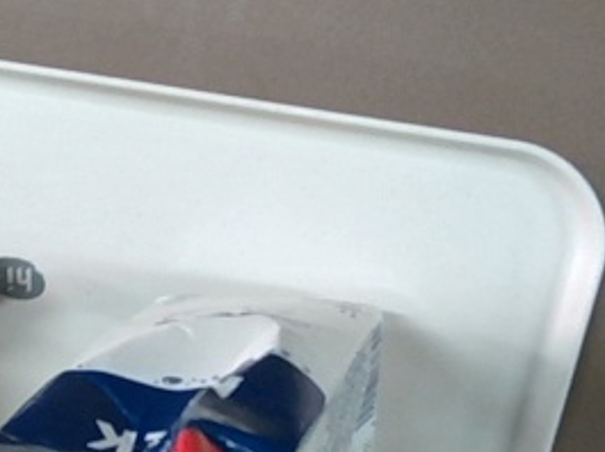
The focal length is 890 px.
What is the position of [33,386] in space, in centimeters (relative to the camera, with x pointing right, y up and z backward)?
(-10.4, -6.2, -32.8)

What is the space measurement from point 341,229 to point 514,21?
8.4 cm

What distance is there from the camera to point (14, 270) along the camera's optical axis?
12.85 inches

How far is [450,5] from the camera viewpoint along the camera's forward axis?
0.991ft

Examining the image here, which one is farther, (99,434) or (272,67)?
(272,67)

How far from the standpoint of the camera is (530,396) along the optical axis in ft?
1.00

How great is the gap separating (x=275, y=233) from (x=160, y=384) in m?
0.16

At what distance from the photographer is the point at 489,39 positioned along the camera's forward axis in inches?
11.87

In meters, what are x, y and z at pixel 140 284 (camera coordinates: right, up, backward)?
(-0.059, -0.021, -0.320)

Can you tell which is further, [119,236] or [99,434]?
[119,236]

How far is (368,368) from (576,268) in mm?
81

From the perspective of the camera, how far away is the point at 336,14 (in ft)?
1.00

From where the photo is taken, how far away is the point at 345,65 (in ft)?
1.01

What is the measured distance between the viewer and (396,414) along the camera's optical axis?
31.3cm

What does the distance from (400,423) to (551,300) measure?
0.07 m

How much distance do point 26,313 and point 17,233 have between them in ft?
0.10

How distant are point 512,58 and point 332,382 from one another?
16.0 centimetres

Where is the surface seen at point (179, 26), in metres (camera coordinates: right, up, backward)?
(-0.043, 0.068, -0.313)

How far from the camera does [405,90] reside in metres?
0.31

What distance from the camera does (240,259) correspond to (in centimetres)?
31.4
